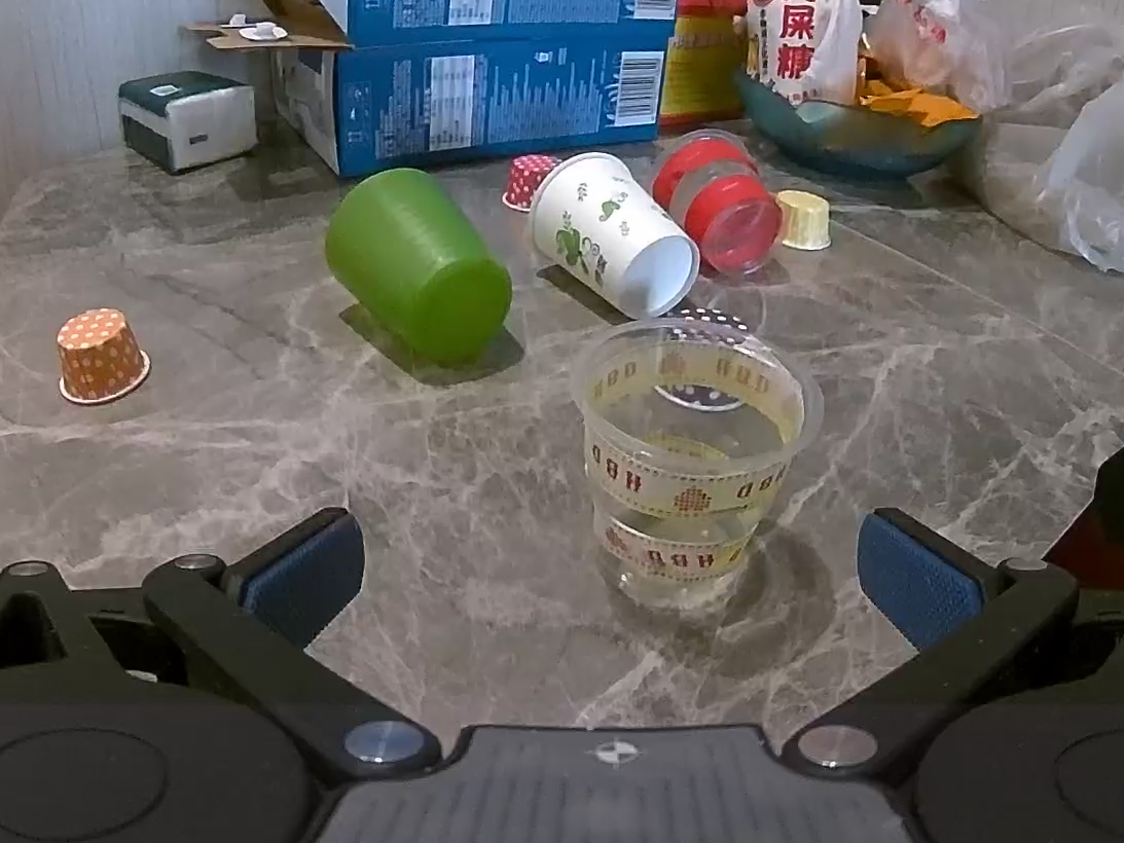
the green cup @ (400, 244) camera distance (meters): 0.333
the green cup @ (400, 244) - width (meters): 0.061
sensor-to-white printed cup @ (594, 220) distance (meters): 0.388
